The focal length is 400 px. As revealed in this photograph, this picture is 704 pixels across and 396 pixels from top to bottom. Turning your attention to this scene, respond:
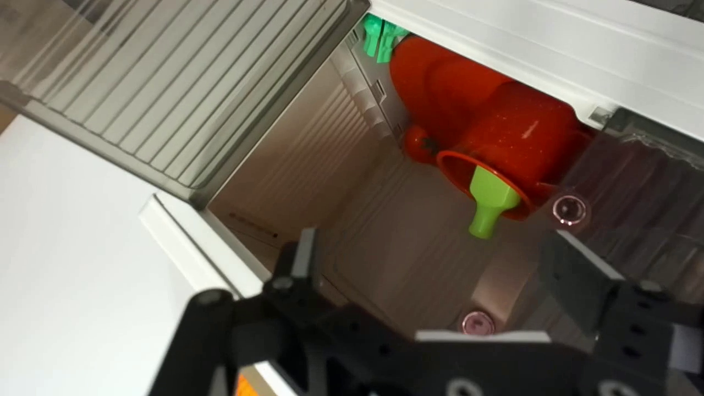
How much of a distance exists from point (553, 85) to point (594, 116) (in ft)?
0.10

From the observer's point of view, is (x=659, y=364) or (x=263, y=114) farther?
(x=263, y=114)

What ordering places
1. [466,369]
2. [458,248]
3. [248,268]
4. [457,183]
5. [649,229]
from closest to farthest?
[466,369]
[649,229]
[248,268]
[457,183]
[458,248]

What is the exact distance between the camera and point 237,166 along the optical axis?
31.3 cm

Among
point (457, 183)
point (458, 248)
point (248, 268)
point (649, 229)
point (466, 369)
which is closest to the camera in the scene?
point (466, 369)

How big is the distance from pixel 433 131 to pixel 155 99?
34.4 cm

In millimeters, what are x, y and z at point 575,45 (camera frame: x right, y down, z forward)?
(132, -91, 239)

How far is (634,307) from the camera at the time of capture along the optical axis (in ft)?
0.34

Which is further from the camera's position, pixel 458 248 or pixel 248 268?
pixel 458 248

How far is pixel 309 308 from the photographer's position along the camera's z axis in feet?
0.34

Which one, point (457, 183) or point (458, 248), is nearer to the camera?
point (457, 183)

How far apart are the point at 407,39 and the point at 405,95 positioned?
0.400ft

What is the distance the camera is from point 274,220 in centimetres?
47.3

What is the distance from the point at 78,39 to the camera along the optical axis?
221 mm

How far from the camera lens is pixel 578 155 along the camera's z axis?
0.741 feet

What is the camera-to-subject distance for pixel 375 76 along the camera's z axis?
1.443 ft

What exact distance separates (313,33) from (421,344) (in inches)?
10.68

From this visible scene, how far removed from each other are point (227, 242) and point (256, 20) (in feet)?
0.51

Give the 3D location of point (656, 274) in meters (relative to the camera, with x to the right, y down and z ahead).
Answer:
(0.152, 0.038, 0.202)

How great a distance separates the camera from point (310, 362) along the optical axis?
9.8 cm

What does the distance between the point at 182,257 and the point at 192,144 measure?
0.08 meters

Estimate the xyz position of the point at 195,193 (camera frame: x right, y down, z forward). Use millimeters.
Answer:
(-119, -4, 306)

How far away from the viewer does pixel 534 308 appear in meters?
0.20
